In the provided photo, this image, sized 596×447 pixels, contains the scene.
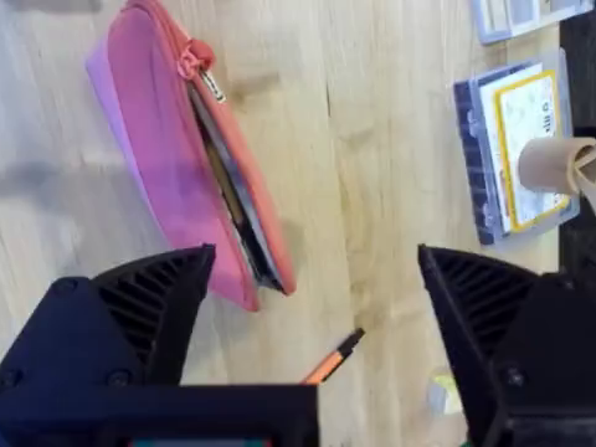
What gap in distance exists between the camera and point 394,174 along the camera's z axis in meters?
0.459

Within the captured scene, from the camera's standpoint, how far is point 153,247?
14.75 inches

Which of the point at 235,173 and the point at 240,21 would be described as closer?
the point at 235,173

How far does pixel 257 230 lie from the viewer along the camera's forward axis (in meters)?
0.309

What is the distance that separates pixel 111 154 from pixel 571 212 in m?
0.506

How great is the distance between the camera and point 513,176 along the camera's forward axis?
0.481 meters

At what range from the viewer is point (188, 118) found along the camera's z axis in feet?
0.915

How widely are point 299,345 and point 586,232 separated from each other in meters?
2.107

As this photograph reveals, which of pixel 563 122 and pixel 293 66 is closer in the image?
pixel 293 66

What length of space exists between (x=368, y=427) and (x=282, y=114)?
35.1 centimetres

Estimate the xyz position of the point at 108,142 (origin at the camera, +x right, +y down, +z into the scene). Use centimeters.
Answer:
(-14.3, -6.2, 34.8)

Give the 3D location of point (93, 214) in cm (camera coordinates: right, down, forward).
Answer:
(-15.6, -0.7, 35.3)

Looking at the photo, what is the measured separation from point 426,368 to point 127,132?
410mm

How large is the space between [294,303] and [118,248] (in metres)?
0.167

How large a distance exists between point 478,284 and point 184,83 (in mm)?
209

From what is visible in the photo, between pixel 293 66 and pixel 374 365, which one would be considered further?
pixel 374 365

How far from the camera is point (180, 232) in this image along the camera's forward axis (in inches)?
13.10

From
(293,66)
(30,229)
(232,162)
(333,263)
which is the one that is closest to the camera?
(232,162)

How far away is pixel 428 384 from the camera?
1.739 ft

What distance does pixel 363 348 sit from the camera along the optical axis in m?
0.482

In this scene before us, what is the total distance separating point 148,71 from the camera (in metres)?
0.281

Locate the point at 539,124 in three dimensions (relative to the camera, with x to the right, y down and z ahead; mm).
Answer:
(262, -107, 483)

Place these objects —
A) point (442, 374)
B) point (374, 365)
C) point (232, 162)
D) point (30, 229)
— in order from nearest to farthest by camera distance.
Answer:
1. point (232, 162)
2. point (30, 229)
3. point (374, 365)
4. point (442, 374)
